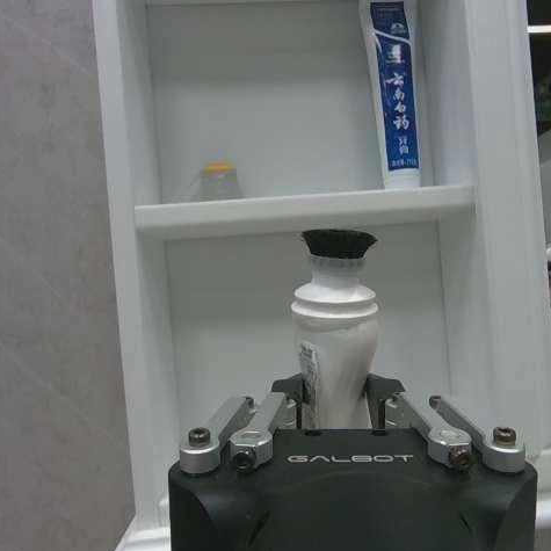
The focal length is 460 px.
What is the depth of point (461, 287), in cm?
40.5
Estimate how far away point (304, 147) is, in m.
0.44
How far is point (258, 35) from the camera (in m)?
0.44
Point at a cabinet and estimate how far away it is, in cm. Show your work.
Location: (288, 214)
Edges: (115, 275), (543, 251)
Apparent size = √((543 - 115)² + (275 - 251)²) = 429 px
Physical size ≈ 32.1 cm
Depth = focal length × physical size / apparent size = 460 × 32.1 / 429 = 34.4 cm
